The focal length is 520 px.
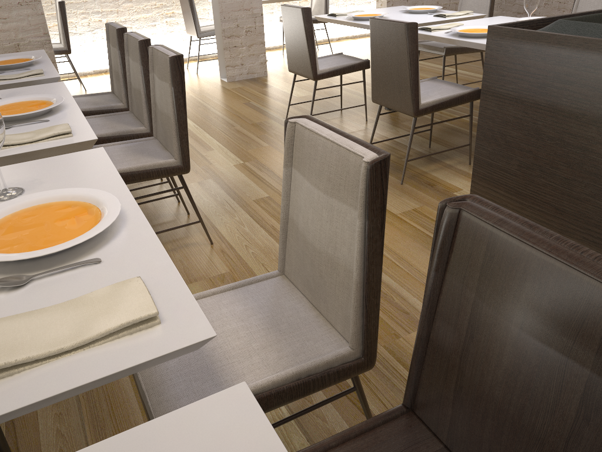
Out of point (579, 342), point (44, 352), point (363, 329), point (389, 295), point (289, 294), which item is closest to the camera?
point (579, 342)

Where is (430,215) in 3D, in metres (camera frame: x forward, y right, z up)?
(2.71, 0.67, -0.06)

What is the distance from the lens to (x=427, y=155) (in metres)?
3.09

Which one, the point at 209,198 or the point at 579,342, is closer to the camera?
the point at 579,342

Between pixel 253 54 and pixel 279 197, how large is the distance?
317 cm

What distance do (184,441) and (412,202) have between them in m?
2.38

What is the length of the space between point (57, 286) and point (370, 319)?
2.08 feet

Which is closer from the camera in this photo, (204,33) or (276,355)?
(276,355)

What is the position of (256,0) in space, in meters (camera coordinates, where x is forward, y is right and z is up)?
(5.49, -0.47, 2.14)

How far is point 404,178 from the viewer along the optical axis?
315 centimetres

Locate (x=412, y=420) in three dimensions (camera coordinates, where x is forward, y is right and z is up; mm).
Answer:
(1000, 215, -415)

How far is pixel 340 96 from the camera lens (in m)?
4.44

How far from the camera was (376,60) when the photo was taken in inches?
120

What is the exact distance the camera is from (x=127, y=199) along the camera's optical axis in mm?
1245

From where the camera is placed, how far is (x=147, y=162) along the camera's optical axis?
2.29 m

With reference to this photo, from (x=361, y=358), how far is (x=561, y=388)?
0.53m

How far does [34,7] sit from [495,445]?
5.05 meters

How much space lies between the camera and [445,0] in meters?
6.66

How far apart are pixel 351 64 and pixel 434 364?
3.29 metres

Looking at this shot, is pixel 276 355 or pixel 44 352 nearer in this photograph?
pixel 44 352

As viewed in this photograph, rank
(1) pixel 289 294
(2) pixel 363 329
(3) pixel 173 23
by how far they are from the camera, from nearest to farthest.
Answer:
(2) pixel 363 329 → (1) pixel 289 294 → (3) pixel 173 23

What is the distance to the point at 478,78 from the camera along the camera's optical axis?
5304 millimetres

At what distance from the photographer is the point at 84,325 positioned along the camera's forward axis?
0.80m
